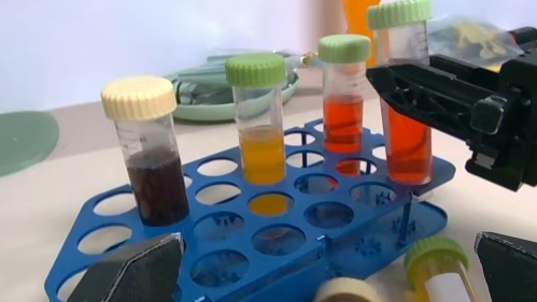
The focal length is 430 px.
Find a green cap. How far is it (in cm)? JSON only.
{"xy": [390, 15], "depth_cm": 22.4}
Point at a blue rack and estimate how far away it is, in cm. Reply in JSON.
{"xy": [253, 269], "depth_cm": 20.7}
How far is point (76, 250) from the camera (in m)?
0.227
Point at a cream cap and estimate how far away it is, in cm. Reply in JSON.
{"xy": [143, 97], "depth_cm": 20.1}
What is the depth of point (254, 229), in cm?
23.6
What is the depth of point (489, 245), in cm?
9.6
